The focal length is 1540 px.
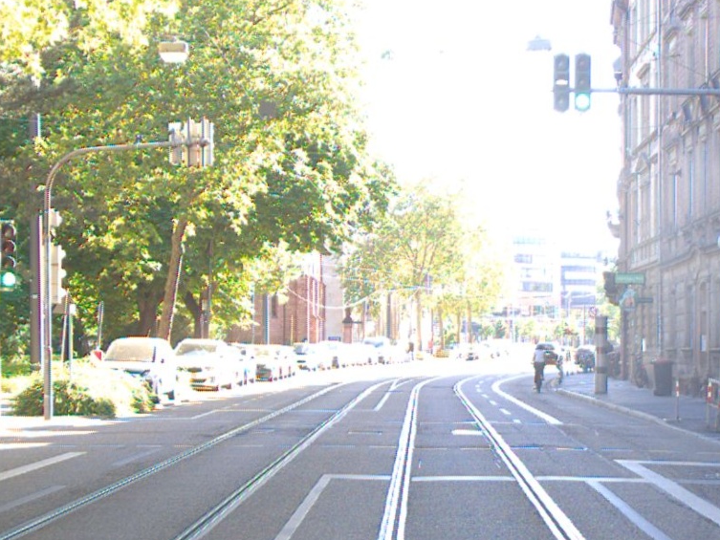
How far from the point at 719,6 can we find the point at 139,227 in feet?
60.5

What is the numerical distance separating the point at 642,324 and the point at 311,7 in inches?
732

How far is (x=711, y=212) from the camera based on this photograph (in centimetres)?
4123

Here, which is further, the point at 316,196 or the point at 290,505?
the point at 316,196

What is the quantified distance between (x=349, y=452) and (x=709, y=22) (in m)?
24.7

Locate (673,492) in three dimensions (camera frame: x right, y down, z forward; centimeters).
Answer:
(328, 222, 1591)

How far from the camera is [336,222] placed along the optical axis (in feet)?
218

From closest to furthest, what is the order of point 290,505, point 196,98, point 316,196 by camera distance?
1. point 290,505
2. point 196,98
3. point 316,196

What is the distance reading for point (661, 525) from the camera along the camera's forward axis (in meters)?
12.9

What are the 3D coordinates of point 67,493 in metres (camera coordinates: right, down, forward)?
(-3.01, 2.21, 16.12)

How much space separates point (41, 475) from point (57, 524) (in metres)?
5.25

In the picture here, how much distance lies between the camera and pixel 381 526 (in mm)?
13121

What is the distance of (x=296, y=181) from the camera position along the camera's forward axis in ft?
207

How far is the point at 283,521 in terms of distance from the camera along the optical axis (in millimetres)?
13352

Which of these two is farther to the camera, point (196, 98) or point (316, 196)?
point (316, 196)

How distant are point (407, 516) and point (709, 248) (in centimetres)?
2884

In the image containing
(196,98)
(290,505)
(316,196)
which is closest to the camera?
(290,505)

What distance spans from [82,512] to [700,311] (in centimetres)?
3173

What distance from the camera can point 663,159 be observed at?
51.0m

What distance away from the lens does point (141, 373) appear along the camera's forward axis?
4003 centimetres

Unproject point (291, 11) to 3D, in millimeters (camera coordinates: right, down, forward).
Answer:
(-1969, -7145, 45509)

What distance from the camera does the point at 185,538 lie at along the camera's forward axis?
12175 mm
